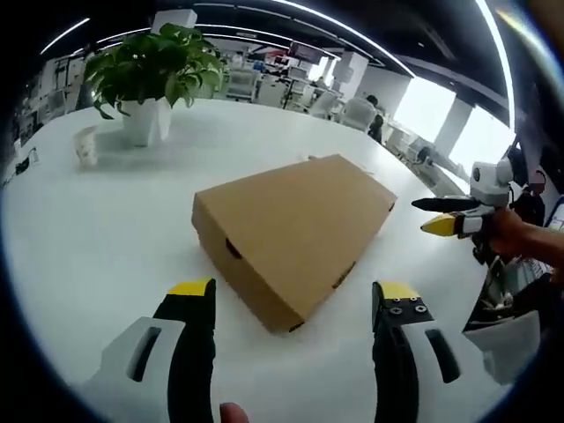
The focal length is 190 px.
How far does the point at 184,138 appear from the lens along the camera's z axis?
422 millimetres

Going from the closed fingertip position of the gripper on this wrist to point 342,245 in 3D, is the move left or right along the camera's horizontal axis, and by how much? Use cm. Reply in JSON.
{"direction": "right", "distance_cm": 5.4}

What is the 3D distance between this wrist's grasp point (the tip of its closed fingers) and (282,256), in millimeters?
27

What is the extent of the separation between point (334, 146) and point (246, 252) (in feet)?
2.10

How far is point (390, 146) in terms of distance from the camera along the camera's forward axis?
4076mm

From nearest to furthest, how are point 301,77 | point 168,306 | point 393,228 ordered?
point 168,306 < point 393,228 < point 301,77

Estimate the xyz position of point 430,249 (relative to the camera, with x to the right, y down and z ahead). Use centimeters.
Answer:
(36.6, 11.8, 37.8)

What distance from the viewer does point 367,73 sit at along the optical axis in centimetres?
515.6

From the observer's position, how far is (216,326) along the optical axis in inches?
6.20

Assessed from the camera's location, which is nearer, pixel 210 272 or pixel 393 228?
pixel 210 272

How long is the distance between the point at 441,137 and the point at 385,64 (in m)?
3.18

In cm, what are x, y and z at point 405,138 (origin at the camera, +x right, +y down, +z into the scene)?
(287.1, -163.7, 379.9)

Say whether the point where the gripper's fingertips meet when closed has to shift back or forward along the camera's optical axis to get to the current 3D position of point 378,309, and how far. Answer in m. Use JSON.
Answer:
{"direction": "back", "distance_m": 0.041}

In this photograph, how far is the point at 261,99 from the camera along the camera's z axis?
2.72m

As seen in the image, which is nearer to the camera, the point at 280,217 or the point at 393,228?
the point at 280,217

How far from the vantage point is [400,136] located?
3920mm

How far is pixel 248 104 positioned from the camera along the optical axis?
0.85 m

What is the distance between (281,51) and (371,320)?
7171mm

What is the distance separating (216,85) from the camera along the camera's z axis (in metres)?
0.40

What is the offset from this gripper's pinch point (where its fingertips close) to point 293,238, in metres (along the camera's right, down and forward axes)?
(0.006, -0.020, 0.043)

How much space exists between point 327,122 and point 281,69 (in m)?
5.04

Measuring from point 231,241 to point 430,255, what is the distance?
465mm

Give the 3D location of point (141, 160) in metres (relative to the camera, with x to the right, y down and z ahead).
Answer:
(-0.326, -0.096, 0.306)

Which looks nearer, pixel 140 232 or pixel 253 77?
pixel 140 232

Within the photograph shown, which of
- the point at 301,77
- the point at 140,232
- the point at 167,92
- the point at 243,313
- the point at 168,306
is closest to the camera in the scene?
the point at 168,306

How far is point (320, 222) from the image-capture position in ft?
0.64

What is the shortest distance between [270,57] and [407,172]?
21.178ft
